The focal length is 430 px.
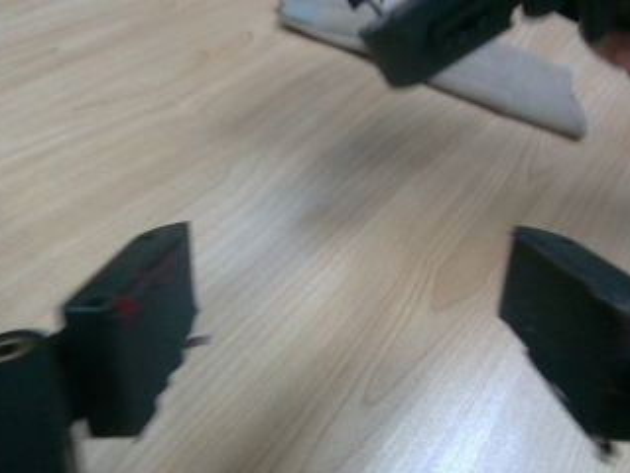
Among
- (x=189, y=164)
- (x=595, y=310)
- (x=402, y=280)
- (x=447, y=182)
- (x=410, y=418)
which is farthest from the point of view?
(x=447, y=182)

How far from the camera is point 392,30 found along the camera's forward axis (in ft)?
0.41

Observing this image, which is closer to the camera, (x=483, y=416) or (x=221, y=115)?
(x=483, y=416)

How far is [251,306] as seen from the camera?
19.4 centimetres

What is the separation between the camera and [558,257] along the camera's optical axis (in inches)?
3.36

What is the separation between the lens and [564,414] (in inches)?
7.44

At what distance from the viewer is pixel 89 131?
0.783 ft

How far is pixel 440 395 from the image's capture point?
0.606ft

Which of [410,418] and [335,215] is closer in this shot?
[410,418]

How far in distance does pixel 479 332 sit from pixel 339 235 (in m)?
0.08

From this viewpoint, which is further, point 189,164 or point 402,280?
point 189,164

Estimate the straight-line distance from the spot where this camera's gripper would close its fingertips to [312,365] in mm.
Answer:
85

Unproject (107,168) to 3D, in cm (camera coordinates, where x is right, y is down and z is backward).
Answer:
(-11.1, -3.6, -22.5)

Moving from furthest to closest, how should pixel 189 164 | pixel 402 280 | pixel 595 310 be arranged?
pixel 189 164 → pixel 402 280 → pixel 595 310

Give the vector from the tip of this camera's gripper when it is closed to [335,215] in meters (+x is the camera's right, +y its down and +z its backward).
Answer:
(0.003, -0.019, -0.119)

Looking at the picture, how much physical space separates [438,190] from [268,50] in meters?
0.16

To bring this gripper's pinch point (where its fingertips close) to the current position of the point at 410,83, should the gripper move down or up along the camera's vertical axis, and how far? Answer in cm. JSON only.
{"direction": "up", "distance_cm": 5.5}

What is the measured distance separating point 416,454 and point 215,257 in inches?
4.80

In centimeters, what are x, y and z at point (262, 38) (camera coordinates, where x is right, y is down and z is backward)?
(-3.9, -14.8, -31.8)

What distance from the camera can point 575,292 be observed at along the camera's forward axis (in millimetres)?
77

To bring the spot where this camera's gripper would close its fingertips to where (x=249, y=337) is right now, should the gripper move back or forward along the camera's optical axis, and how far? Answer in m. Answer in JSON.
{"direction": "forward", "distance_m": 0.071}

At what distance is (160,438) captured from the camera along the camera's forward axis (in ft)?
0.52

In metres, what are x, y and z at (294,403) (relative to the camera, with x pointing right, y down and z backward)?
(-0.008, 0.067, -0.173)

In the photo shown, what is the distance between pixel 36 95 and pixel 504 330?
290 millimetres

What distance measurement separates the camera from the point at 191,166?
23.6 cm

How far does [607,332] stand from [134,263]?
0.08m

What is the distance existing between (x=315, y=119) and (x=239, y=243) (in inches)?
4.26
